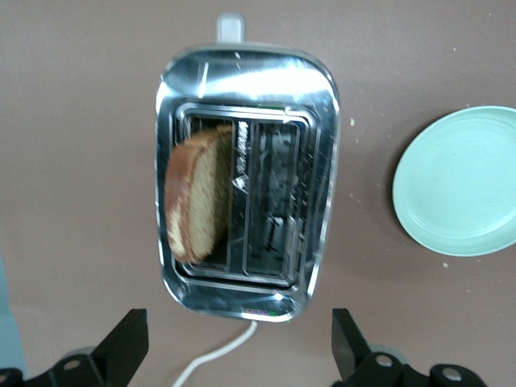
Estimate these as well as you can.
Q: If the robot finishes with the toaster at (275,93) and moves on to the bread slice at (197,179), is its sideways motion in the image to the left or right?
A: left
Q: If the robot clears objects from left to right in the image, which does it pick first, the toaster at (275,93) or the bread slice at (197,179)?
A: the bread slice
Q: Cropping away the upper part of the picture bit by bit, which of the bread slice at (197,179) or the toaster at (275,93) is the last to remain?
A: the bread slice
